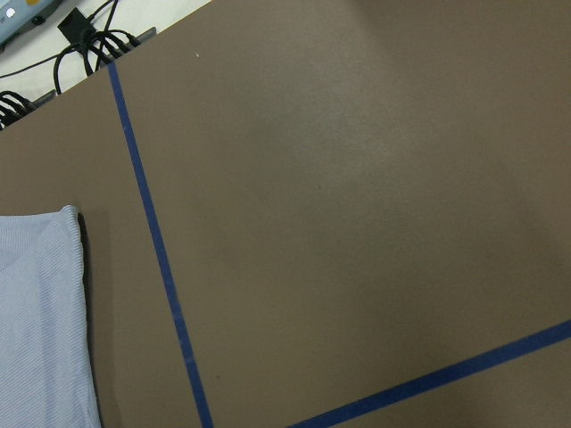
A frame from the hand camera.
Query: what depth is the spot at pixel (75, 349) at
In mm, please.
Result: 366mm
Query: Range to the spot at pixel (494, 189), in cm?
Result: 30.0cm
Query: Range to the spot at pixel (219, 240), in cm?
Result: 35.9cm
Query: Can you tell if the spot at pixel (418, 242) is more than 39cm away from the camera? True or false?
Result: False
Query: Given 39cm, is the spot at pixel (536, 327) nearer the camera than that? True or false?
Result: True
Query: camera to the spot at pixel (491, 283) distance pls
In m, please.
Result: 0.287m
